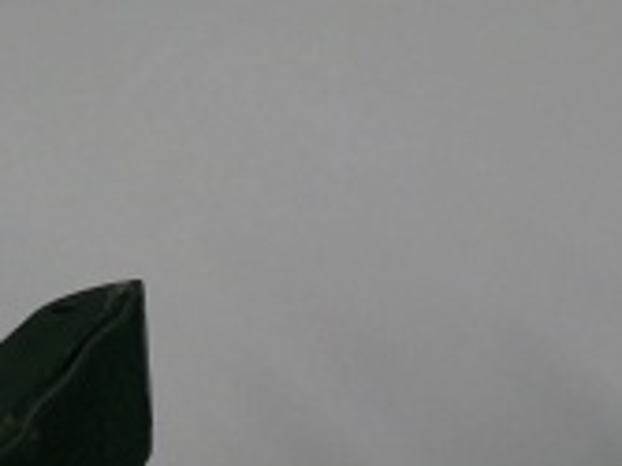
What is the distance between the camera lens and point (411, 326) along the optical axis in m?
0.217

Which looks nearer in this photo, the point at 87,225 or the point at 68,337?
the point at 68,337

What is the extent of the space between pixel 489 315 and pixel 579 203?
5.4cm

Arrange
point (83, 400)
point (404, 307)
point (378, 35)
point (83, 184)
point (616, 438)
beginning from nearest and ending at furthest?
point (83, 400)
point (616, 438)
point (404, 307)
point (83, 184)
point (378, 35)

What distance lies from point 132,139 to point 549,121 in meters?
0.144

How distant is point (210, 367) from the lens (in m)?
0.214

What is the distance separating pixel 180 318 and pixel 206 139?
79mm

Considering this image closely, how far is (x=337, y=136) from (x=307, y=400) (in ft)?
0.350

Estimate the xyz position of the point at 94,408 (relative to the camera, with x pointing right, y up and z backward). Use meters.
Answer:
(-0.021, -0.018, -0.082)

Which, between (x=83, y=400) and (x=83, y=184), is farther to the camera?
(x=83, y=184)

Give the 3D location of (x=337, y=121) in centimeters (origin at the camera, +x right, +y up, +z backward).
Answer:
(1.0, 3.9, -28.4)

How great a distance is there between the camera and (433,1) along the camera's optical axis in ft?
1.098

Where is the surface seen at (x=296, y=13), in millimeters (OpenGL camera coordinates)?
(-5, 90, -337)

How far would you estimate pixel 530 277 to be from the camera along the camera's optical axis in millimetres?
225

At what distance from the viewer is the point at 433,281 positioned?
8.97 inches

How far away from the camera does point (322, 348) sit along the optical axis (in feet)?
0.704

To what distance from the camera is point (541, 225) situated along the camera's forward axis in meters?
0.239

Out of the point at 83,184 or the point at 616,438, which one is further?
the point at 83,184

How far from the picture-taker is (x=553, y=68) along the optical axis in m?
0.296

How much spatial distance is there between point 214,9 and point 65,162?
0.340 ft

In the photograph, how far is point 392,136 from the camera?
27.6 cm

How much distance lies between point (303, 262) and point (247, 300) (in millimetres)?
20

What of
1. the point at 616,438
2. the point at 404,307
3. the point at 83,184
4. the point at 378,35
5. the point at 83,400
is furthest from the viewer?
the point at 378,35
